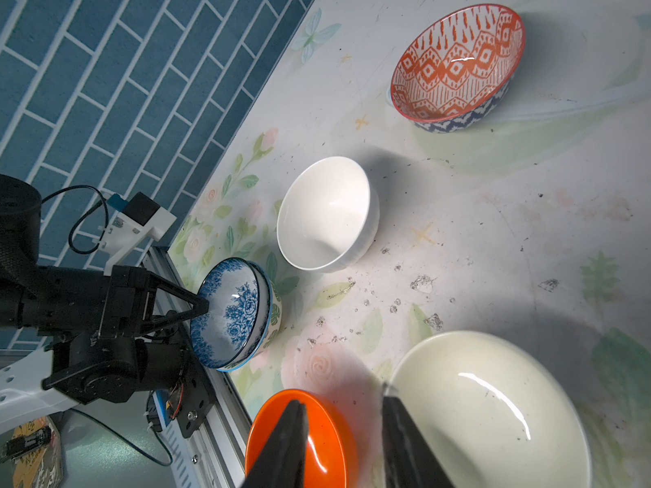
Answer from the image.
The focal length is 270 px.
To center on the blue floral bowl at (222, 329), the arm must translate left.
Straight-line range from the fingertips to the cream bowl at (328, 214): 0.26 m.
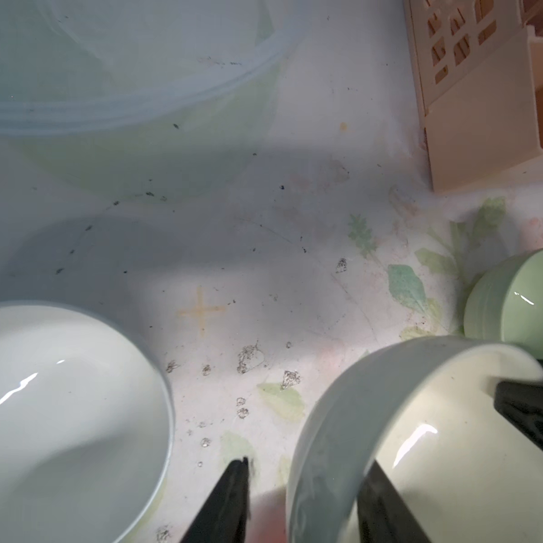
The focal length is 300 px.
To center on the white bowl at (27, 410), the arm must translate left.
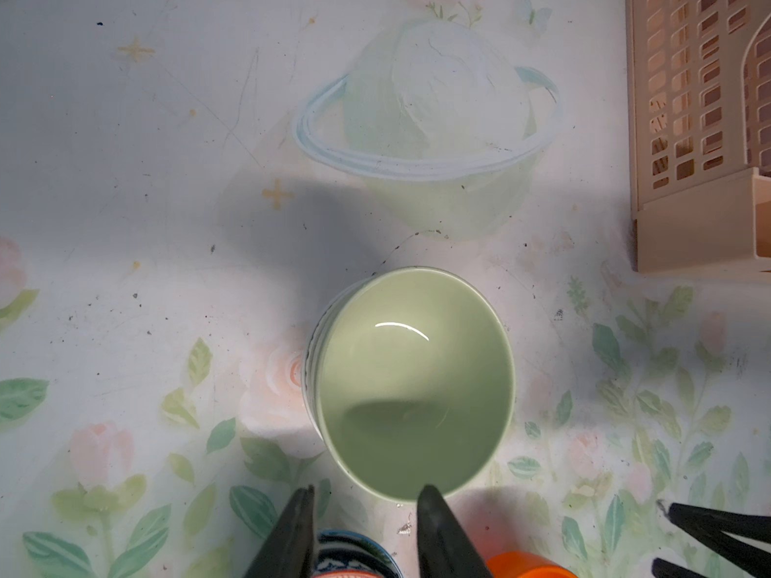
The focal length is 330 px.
To center on the pale green bowl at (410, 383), the arm must translate right.
